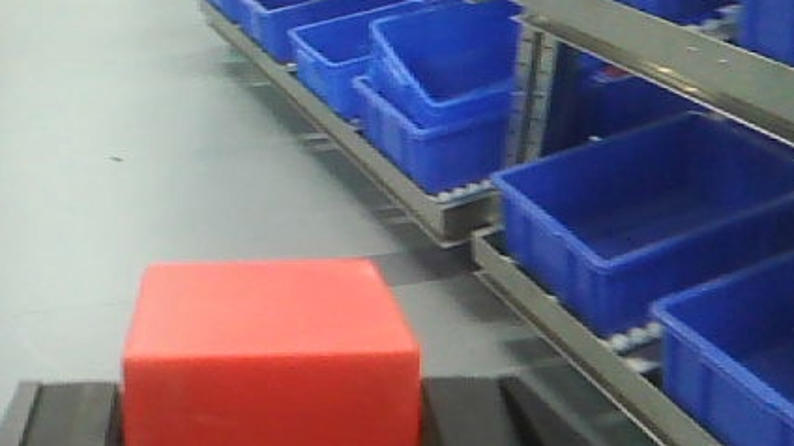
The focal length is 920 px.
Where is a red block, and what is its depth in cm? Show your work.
Position in the image: (274, 396)
Endpoints: (126, 440), (418, 431)
Span in the image = √((418 - 126)² + (440 - 431)²) = 292 px
True span ≈ 3.4 cm
Depth = focal length · true span / span in the image = 920 · 3.4 / 292 = 10.7 cm
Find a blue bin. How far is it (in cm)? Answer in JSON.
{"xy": [632, 218], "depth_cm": 170.5}
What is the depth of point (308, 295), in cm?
11.7
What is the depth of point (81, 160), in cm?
261.5
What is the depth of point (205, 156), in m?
2.656
